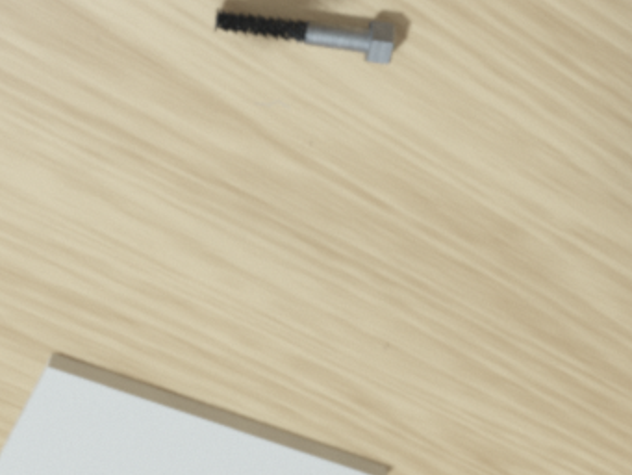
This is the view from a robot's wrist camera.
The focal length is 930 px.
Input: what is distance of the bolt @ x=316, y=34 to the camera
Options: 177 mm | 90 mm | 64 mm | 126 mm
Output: 177 mm
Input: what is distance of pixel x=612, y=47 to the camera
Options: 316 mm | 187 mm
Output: 187 mm
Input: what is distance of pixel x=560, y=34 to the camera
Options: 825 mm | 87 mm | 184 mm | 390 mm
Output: 184 mm
